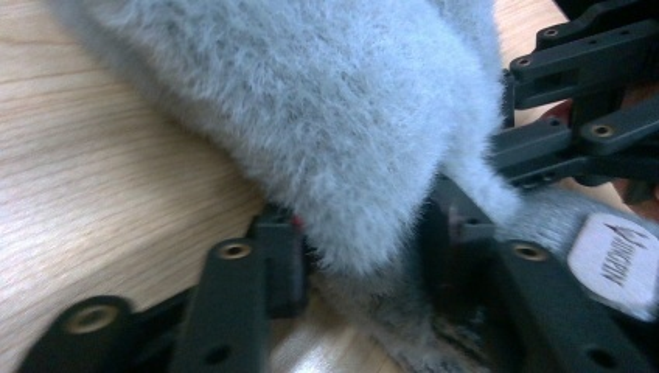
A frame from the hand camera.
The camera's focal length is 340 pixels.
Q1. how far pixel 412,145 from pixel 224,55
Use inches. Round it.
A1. 2 inches.

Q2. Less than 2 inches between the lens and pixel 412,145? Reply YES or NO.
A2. NO.

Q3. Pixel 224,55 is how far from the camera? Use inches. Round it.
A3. 3 inches.

